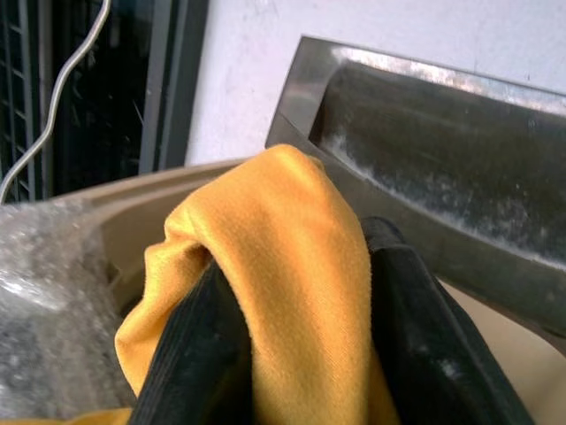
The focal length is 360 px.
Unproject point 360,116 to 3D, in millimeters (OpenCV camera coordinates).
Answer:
(77, -93, 365)

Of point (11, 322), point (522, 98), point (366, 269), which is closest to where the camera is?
point (366, 269)

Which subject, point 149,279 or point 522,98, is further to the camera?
point 522,98

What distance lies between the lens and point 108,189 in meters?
0.267

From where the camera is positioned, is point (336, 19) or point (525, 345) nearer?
point (525, 345)

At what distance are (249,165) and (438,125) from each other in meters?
0.295

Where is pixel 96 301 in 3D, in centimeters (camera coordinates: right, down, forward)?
(-9.8, 4.9, 18.5)

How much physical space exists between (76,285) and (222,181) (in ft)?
0.490

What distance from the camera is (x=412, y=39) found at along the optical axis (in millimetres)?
484

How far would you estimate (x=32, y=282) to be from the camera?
173mm

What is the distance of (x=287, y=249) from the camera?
0.064 meters

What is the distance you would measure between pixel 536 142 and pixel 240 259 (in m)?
0.309

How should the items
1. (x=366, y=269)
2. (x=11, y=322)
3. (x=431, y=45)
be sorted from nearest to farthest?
(x=366, y=269), (x=11, y=322), (x=431, y=45)

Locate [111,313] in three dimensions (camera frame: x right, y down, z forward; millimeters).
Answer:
(-91, 56, 188)

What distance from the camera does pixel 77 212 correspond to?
0.216 meters

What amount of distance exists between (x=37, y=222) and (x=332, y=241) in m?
0.203

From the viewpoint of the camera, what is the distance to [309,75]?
0.391 meters

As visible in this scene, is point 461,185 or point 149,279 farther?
point 461,185

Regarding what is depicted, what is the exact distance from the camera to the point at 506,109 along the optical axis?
0.294 m

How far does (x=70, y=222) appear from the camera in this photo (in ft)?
0.677

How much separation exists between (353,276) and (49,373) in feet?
0.534

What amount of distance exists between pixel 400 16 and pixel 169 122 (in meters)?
0.464

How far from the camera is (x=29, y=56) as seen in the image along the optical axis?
1.096 m
